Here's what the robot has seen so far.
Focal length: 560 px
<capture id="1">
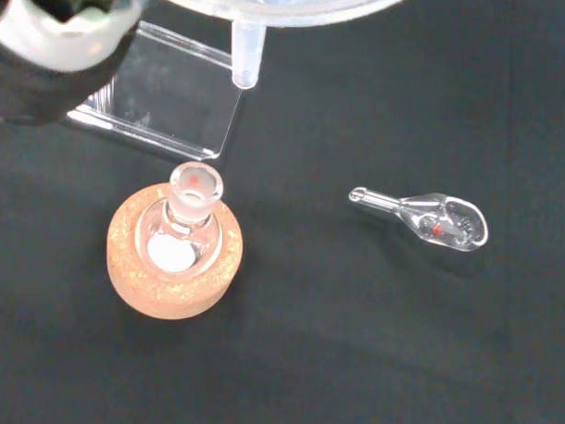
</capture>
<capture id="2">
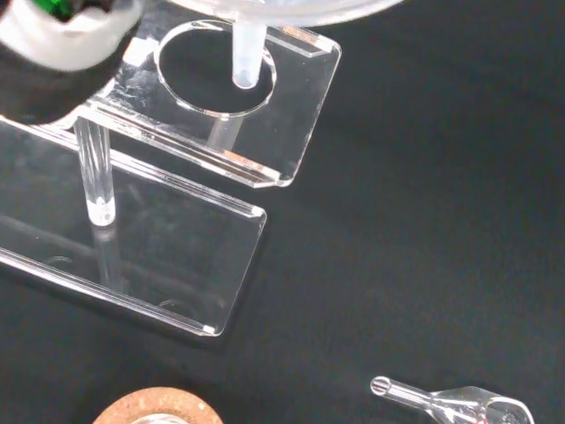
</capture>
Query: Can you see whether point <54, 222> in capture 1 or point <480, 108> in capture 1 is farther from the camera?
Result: point <480, 108> in capture 1
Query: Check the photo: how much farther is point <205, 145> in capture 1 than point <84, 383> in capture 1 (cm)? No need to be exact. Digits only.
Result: 9
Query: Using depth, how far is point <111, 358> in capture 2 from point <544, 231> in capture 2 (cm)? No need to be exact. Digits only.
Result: 33
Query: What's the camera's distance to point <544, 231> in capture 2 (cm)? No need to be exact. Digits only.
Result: 44
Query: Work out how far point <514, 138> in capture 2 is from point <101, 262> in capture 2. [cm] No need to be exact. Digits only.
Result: 34
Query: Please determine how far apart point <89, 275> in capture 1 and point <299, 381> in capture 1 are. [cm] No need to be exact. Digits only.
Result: 14
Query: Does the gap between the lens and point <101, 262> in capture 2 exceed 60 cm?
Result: no
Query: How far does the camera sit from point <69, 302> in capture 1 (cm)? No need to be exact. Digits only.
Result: 33
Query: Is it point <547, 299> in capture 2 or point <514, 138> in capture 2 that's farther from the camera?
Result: point <514, 138> in capture 2
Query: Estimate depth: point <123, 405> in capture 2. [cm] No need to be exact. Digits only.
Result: 30
